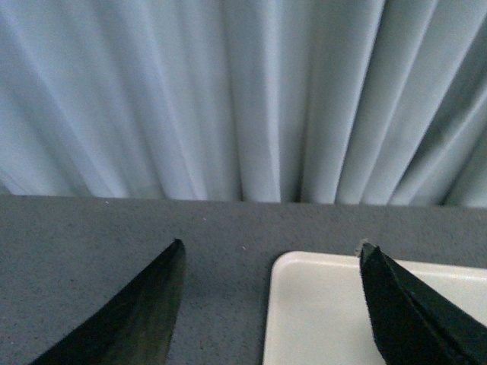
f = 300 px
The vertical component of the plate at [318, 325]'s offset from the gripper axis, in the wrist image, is 22 cm down.
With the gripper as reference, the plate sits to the right.
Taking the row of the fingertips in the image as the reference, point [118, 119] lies above it.
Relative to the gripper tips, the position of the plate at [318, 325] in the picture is lower.
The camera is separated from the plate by 32 cm.
